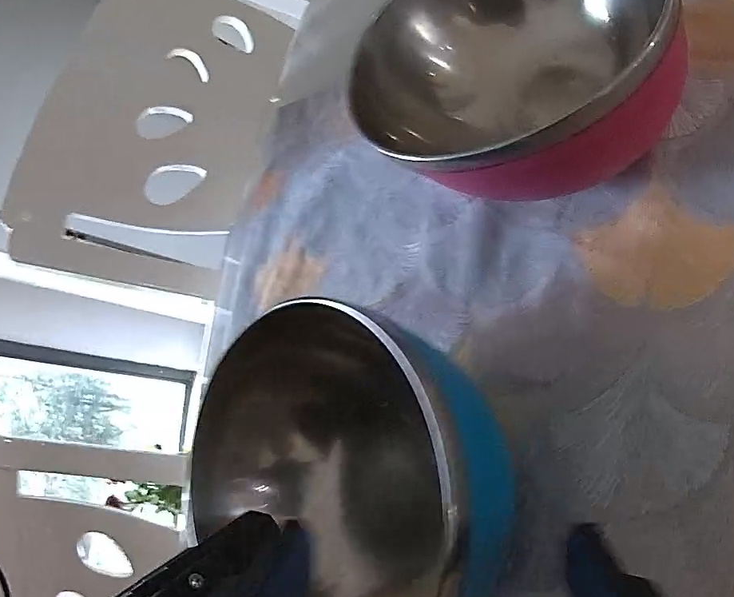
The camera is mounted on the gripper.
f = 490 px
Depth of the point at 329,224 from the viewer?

262 millimeters from the camera.

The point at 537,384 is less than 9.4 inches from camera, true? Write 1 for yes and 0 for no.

1

